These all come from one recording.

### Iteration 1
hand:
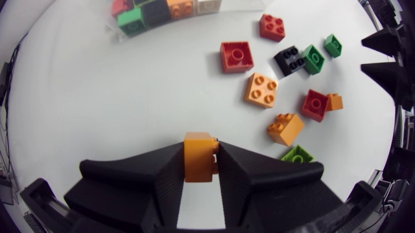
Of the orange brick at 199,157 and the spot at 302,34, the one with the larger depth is the spot at 302,34.
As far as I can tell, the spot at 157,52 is 17.1cm from the camera.

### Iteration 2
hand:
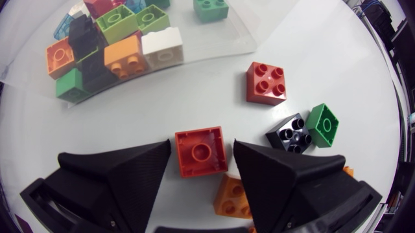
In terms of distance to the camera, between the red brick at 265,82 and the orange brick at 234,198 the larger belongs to the red brick.

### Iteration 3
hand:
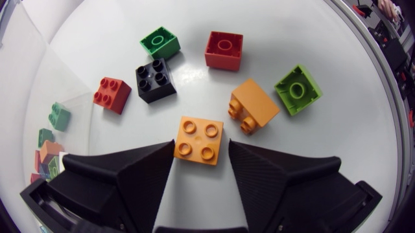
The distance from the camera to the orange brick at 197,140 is 10.4cm.

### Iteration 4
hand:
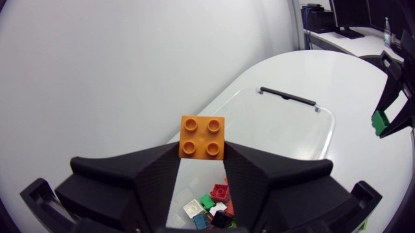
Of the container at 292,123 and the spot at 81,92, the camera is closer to the container at 292,123.
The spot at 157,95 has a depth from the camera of 44.5cm.
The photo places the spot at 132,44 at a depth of 34.6cm.
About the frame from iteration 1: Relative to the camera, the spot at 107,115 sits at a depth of 16.2cm.

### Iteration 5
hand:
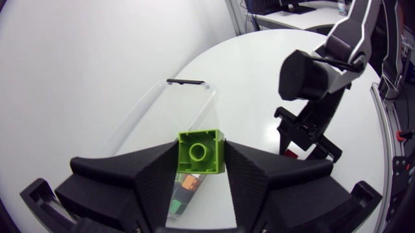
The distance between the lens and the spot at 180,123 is 42.4cm.
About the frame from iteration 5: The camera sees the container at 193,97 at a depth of 31.5cm.
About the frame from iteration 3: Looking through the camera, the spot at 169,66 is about 15.1cm away.
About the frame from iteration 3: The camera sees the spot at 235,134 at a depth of 11.8cm.
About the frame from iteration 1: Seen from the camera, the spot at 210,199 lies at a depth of 15.3cm.
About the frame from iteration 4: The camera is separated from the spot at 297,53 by 67.7cm.
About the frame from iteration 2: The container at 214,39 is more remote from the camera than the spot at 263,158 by 4.7cm.
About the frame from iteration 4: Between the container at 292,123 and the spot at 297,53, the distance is 68.7cm.
